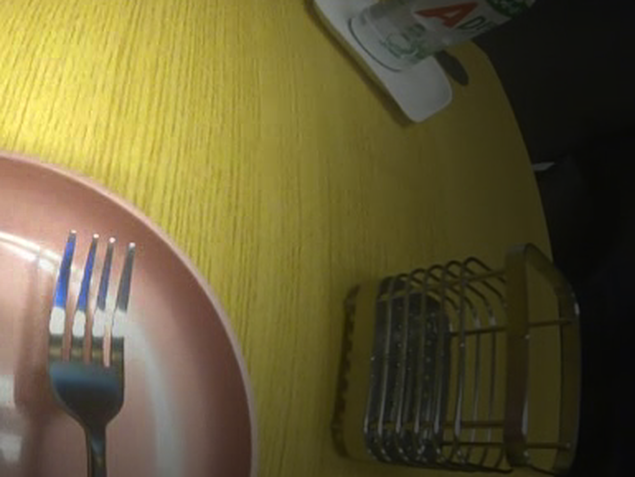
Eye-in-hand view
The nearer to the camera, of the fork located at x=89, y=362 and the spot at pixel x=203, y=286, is the fork located at x=89, y=362.
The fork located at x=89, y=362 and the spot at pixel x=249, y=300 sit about 10cm from each other.
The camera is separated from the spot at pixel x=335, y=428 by 25cm.
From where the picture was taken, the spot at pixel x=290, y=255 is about 27cm away.
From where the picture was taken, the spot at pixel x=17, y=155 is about 15cm away.
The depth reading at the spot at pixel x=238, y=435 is 18cm.
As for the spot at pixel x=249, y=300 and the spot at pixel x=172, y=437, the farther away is the spot at pixel x=249, y=300.
